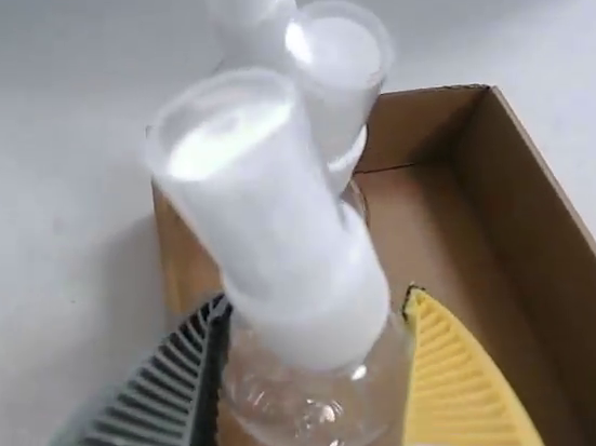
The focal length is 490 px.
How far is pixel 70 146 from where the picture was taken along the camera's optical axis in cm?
26.4

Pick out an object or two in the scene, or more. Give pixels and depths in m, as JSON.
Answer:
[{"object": "held bottle", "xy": [304, 400], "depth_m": 0.103}]

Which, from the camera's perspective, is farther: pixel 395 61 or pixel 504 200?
pixel 395 61

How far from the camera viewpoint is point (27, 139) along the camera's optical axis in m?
0.27

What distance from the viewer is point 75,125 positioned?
0.27 m

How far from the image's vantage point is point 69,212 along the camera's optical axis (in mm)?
240

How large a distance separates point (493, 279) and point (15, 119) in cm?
26.9

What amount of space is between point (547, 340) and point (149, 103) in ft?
0.79

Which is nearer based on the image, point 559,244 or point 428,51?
point 559,244

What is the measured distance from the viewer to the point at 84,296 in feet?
0.70

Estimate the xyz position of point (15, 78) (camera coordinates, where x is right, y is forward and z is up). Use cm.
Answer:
(-16.9, 29.4, 8.7)

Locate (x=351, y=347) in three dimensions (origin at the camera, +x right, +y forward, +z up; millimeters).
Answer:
(11, 98, -25)

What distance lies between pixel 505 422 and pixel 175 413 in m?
0.06

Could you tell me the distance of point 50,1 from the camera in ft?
1.11

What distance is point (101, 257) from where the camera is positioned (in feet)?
0.74

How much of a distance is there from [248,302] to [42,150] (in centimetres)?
22.1

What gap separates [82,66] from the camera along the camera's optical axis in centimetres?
30.2

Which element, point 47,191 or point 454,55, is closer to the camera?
point 47,191
